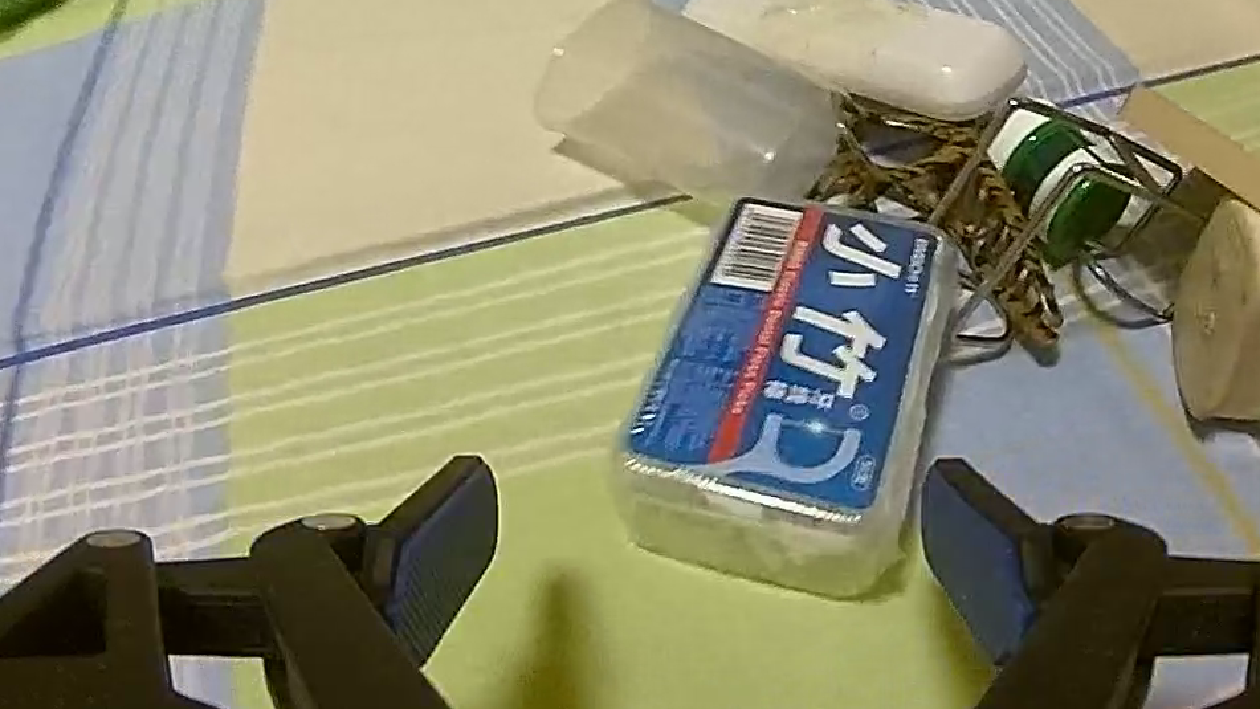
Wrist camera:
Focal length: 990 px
Starting from the middle of the photo, should the arm slide right or left to touch the white case at x=860, y=43?

right

If I flick the white case at x=860, y=43 sideways toward whichever left-or-right border of the image is closest, does it go right or left?

right

